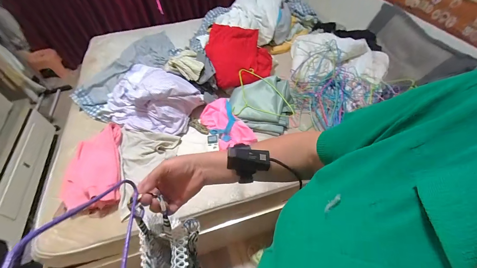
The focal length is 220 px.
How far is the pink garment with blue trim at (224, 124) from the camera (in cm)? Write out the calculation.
Opposite edges: (216, 99), (247, 144)
Physical size ≈ 28.7 cm
Size in pixels = √((247 - 216)² + (144 - 99)²) = 55 px
Depth = focal length · physical size / size in pixels = 220 · 28.7 / 55 = 114.8 cm
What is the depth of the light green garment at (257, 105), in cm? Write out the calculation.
Opposite edges: (229, 101), (292, 101)
Physical size ≈ 34.9 cm
Size in pixels = 292 - 229 = 63 px
Depth = focal length · physical size / size in pixels = 220 · 34.9 / 63 = 121.9 cm
